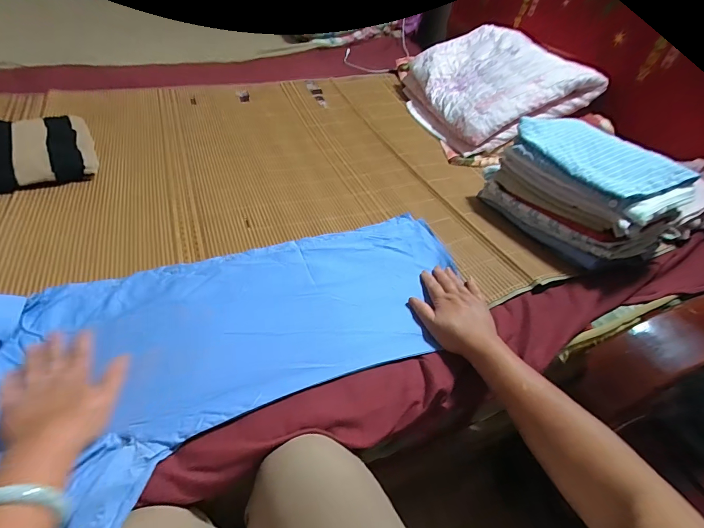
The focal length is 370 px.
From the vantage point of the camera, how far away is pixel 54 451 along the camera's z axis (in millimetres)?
347

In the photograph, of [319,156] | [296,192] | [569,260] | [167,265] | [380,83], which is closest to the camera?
[167,265]

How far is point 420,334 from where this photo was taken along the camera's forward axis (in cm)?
53.9

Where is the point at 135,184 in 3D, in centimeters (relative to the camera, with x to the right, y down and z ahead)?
(-42.3, -15.5, 71.9)

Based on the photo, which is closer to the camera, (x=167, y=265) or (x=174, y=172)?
(x=167, y=265)

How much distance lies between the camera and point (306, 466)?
37.2 cm

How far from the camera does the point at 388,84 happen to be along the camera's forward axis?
4.006 feet

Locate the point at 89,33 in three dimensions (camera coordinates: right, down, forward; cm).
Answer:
(-95.0, -83.5, 133.1)

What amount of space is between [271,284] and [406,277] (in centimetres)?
22.4

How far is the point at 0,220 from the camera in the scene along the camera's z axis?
1.977 ft

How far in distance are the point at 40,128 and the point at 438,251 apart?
82.3cm

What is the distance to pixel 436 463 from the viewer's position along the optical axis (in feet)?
3.012

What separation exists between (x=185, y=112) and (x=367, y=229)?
64.1 centimetres

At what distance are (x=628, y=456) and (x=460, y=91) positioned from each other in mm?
973

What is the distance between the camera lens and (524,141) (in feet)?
2.310

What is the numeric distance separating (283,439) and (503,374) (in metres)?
0.266

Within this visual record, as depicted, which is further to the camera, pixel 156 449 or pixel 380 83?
pixel 380 83

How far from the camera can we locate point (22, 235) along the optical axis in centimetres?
58.7

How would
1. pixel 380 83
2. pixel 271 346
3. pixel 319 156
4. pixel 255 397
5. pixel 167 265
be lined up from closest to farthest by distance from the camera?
pixel 255 397, pixel 271 346, pixel 167 265, pixel 319 156, pixel 380 83

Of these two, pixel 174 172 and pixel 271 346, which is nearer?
pixel 271 346

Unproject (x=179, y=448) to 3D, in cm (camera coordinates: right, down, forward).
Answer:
(-18.4, 19.7, 39.1)

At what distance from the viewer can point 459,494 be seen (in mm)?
877

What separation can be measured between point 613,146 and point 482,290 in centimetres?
37.1
